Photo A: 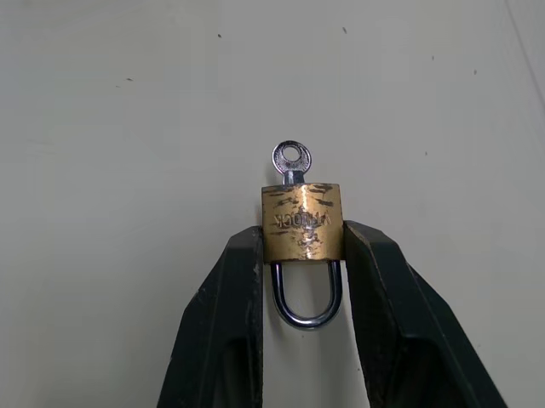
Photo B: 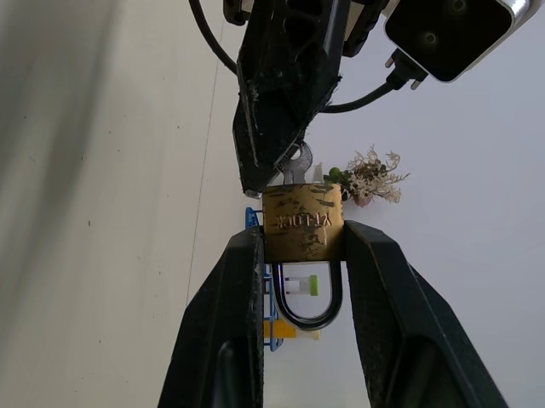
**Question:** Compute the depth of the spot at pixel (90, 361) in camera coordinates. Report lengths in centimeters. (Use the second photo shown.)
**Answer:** 20 centimeters

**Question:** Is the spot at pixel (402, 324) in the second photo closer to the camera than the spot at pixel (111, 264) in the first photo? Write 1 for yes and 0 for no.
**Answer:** 1

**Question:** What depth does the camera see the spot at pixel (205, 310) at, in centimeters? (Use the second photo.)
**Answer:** 7 centimeters

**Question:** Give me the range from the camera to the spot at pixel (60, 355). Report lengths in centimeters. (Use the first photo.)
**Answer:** 8 centimeters

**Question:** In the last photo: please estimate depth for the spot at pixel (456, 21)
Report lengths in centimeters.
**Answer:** 13 centimeters

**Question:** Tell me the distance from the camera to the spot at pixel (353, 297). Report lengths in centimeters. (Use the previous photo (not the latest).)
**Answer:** 9 centimeters

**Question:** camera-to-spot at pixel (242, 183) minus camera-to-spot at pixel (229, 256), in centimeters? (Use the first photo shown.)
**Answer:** 4 centimeters

